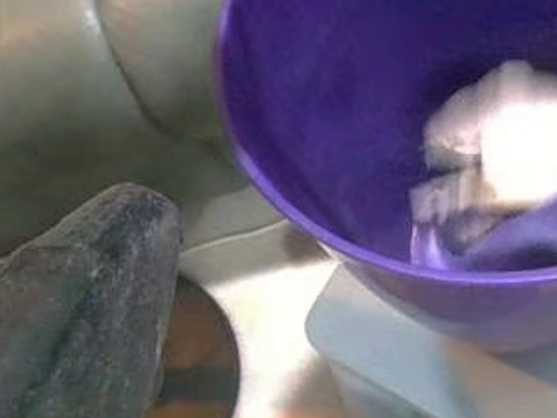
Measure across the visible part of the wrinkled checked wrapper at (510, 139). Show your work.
Actual span ≈ 12.4 cm
Opposite edges: (486, 228), (531, 68)
Span in the image = √((531 − 486)² + (228 − 68)²) = 166 px
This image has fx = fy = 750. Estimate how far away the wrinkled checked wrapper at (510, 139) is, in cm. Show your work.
Distance = focal length × actual span / span in the image = 750 × 12.4 / 166 = 56.0 cm
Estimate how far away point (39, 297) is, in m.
0.07
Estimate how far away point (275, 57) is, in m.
0.41
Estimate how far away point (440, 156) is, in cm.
56.4
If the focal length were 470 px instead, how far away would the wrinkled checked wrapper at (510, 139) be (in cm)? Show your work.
Distance = focal length × actual span / span in the image = 470 × 12.4 / 166 = 35.1 cm
